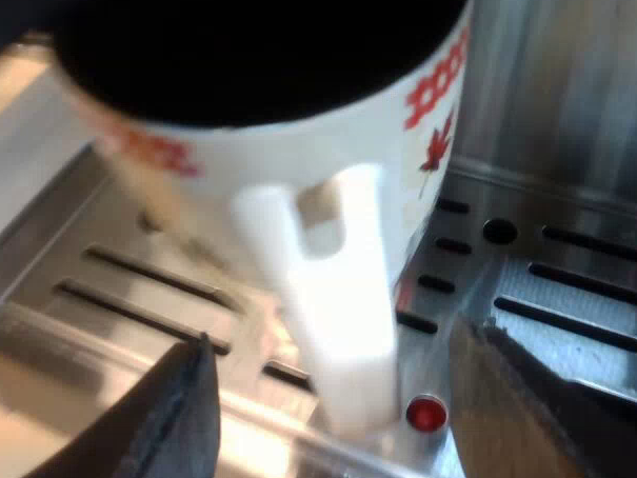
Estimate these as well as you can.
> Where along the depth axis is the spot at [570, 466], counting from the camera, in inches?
3.2 inches
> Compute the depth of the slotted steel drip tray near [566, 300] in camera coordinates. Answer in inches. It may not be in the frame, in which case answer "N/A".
8.1 inches
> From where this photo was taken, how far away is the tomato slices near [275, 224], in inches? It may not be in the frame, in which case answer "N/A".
N/A
